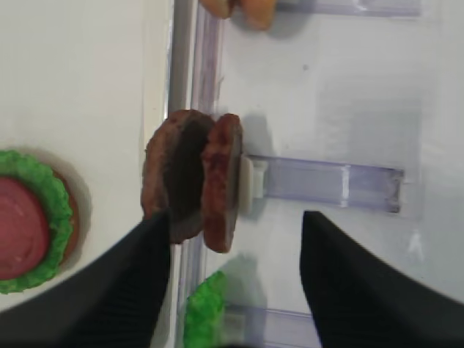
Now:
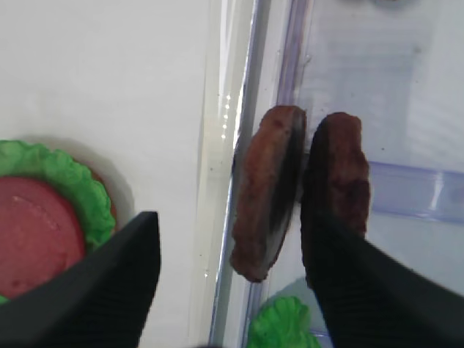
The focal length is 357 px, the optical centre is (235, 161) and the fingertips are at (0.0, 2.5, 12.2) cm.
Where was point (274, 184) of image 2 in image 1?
[165, 162]
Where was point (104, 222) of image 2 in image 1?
[63, 211]
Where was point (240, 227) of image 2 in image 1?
[143, 195]
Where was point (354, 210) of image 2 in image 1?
[215, 174]
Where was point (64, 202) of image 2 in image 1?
[32, 195]
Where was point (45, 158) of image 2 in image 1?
[17, 161]
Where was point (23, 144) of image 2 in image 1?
[1, 150]
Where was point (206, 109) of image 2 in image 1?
[145, 120]
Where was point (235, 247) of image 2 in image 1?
[144, 213]
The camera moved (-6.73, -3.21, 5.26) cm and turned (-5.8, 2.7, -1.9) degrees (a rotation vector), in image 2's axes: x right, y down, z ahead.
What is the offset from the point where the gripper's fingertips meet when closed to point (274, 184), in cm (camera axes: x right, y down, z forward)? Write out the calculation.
Same point in image 1: (165, 162)
Lens distortion: small
Corrected for the turn = (165, 162) rotated by (5.8, -2.7, 1.9) degrees = (148, 123)
Disparity in x = 148 - 274 = -126 px
Pixels from centre = 148 - 235 = -87 px
Depth = (focal length * move right - pixels from centre * move ahead) / disparity = (357 * (-6.73) - (-87) * 5.26) / (-126) = (-2402.61 - (-457.62)) / (-126) = -1944.99 / (-126) = 15.4 cm
Right of the camera = (x - centre x) * depth / focal length = (274 - 235) * 15.4 / 357 = 1.7 cm
Down from the camera = (y - centre y) * depth / focal length = (184 - 161) * 15.4 / 357 = 1.0 cm
Offset = (right, down, depth) - fingertips = (1.7, 1.0, 15.4) - (0.0, 2.5, 12.2) = (1.7, -1.5, 3.2) cm
Between the fingers? no
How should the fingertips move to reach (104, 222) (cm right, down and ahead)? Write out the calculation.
Same point in image 1: (63, 211)
Lens distortion: small
Corrected for the turn = (63, 211) rotated by (5.8, -2.7, 1.9) degrees = (42, 169)
Disparity in x = 42 - 104 = -62 px
Pixels from centre = 42 - 235 = -193 px
Depth = (focal length * move right - pixels from centre * move ahead) / disparity = (357 * (-6.73) - (-193) * 5.26) / (-62) = (-2402.61 - (-1015.18)) / (-62) = -1387.43 / (-62) = 22.4 cm
Right of the camera = (x - centre x) * depth / focal length = (104 - 235) * 22.4 / 357 = -8.2 cm
Down from the camera = (y - centre y) * depth / focal length = (222 - 161) * 22.4 / 357 = 3.8 cm
Offset = (right, down, depth) - fingertips = (-8.2, 3.8, 22.4) - (0.0, 2.5, 12.2) = (-8.2, 1.3, 10.2) cm
Between the fingers? no
